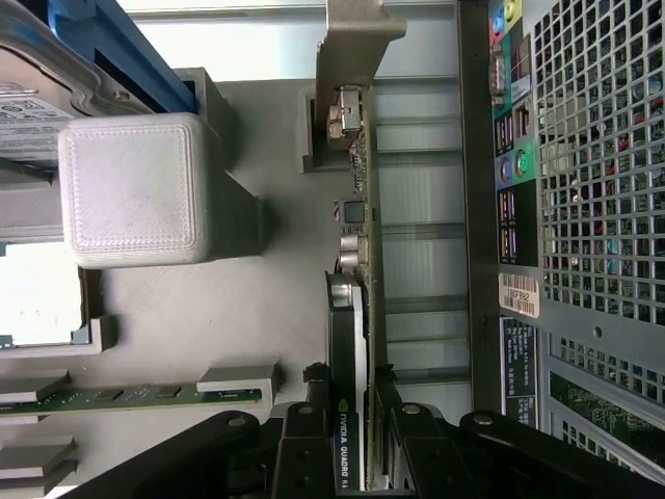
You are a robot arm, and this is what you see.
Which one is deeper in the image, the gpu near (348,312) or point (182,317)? Point (182,317) is deeper.
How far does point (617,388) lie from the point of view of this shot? I'd estimate 5.4 inches.
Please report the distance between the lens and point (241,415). 4.0 inches, roughly.
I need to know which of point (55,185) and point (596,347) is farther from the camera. It would be point (55,185).
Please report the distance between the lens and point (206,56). Estimated at 8.6 inches.
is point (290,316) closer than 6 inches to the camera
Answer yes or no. no
